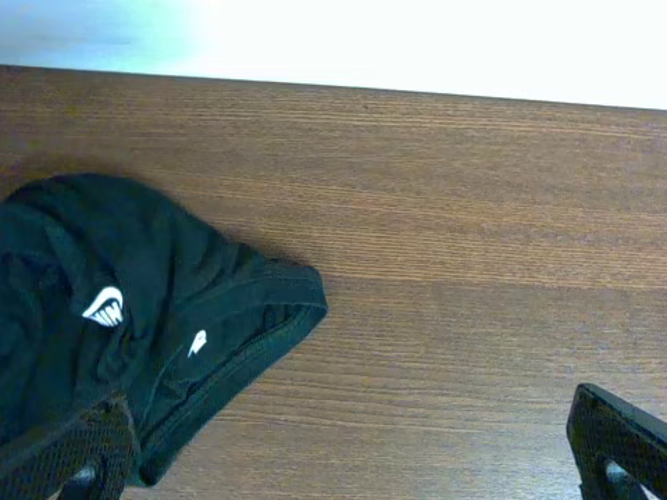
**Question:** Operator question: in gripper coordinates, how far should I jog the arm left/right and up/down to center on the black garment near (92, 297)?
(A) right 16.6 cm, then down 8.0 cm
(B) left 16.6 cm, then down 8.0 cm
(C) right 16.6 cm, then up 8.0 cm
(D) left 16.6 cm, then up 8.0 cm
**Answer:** B

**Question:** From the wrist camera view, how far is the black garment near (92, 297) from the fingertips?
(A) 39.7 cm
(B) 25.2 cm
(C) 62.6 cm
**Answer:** B

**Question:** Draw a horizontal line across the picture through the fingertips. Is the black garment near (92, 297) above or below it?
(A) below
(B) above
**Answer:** B

